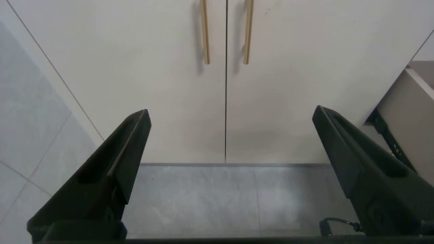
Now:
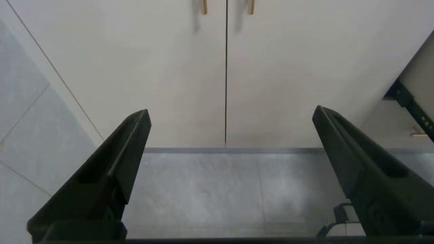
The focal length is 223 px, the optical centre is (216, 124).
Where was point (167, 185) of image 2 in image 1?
[172, 196]
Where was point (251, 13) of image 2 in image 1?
[247, 62]
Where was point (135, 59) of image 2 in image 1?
[147, 94]
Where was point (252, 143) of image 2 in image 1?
[249, 159]
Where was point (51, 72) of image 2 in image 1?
[74, 104]
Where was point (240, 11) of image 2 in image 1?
[237, 58]
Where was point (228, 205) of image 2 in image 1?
[227, 215]
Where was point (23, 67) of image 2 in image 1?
[52, 102]
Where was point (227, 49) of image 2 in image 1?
[227, 86]
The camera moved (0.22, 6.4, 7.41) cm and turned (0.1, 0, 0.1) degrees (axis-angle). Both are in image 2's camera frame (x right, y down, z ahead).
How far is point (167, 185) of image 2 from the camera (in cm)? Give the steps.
Same point in image 1: (172, 196)
Lens distortion: small
Without the rotation = (172, 196) rotated by (-0.1, 0, -0.1) degrees = (172, 197)
Shift in y = 197 - 185 = 12 px
Pixels from centre = 197 - 124 = 73 px
Depth = (focal length * move down - pixels from centre * move ahead) / shift = (223 * 6.4 - 73 * 7.41) / 12 = (1427.2 - 540.93) / 12 = 886.27 / 12 = 73.9 cm
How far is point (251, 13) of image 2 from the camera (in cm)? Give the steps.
Same point in image 1: (247, 62)
Lens distortion: small
Without the rotation = (247, 62) rotated by (-0.1, 0, -0.1) degrees = (247, 62)
Shift in y = 62 - 13 = 49 px
Pixels from centre = 62 - 124 = -62 px
Depth = (focal length * move down - pixels from centre * move ahead) / shift = (223 * 6.4 - (-62) * 7.41) / 49 = (1427.2 - (-459.42)) / 49 = 1886.62 / 49 = 38.5 cm
